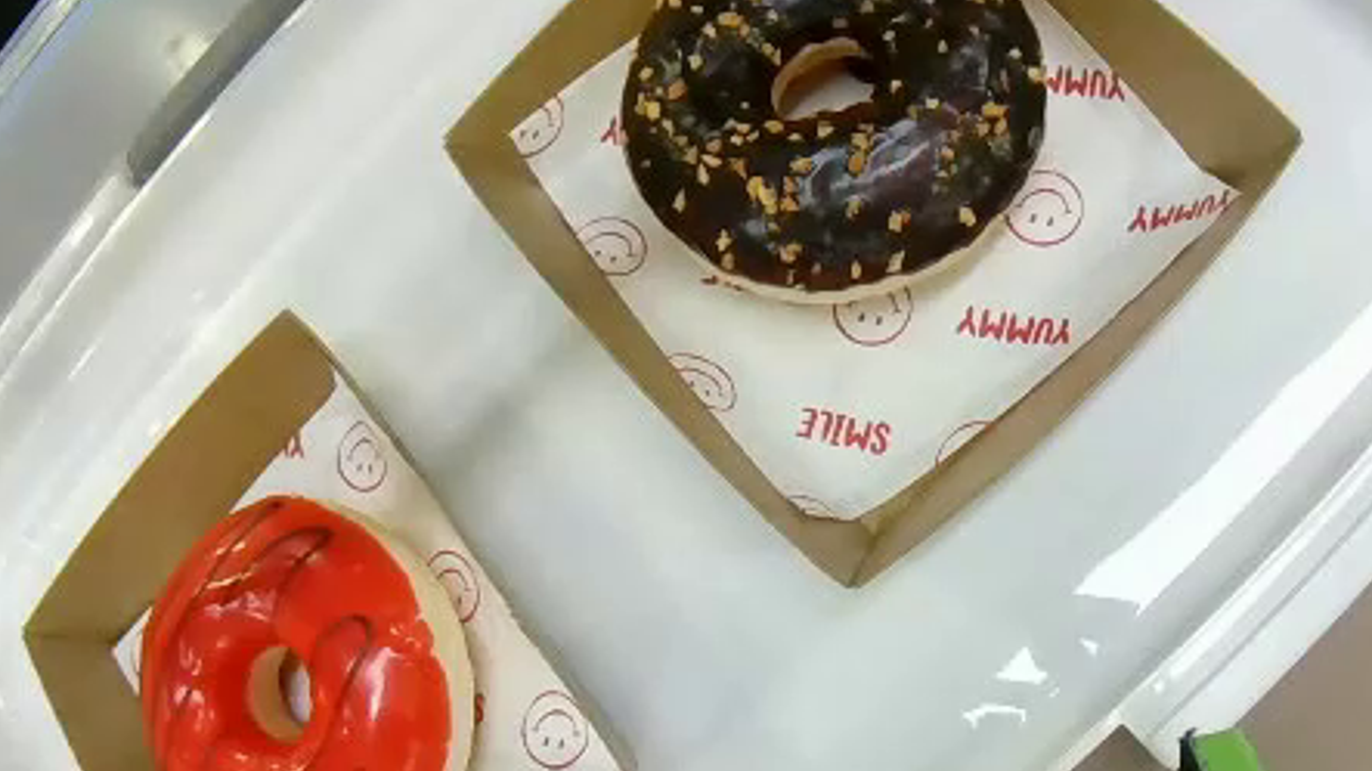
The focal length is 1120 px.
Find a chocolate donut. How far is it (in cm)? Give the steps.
Pixel: (834, 205)
Opposite edges: (630, 155), (1038, 53)
Apparent size = √((1038 − 630)² + (155 − 53)²) = 421 px
Physical size ≈ 9.0 cm
Depth = focal length × physical size / apparent size = 1120 × 9.0 / 421 = 23.9 cm
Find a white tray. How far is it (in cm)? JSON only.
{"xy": [834, 741], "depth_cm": 23.6}
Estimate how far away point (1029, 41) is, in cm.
22.4
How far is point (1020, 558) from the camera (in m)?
0.233
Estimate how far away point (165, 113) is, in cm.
29.2
